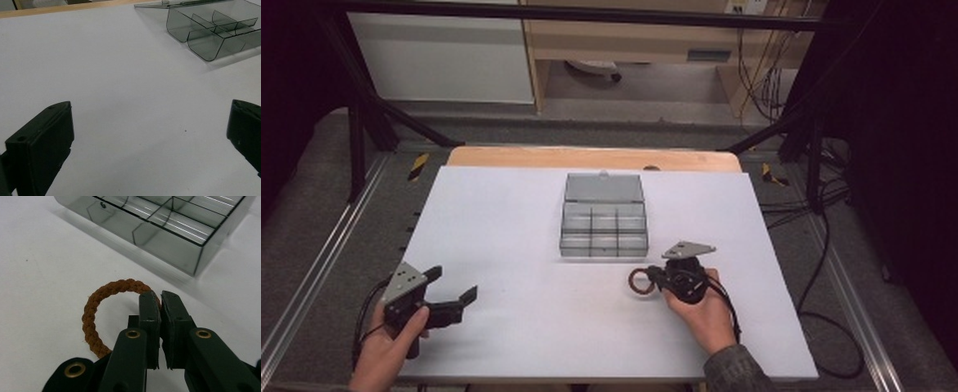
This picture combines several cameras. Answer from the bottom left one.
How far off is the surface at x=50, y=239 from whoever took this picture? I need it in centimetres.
19.7 cm.
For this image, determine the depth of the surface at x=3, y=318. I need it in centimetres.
Roughly 15.5 cm from the viewpoint.
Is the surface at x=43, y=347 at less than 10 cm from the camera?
Nope
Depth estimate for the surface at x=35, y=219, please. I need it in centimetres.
21.9 cm, roughly.
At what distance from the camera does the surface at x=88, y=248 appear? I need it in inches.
About 7.2 in.
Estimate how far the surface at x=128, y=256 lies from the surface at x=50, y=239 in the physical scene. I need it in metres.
I get 0.092 m.
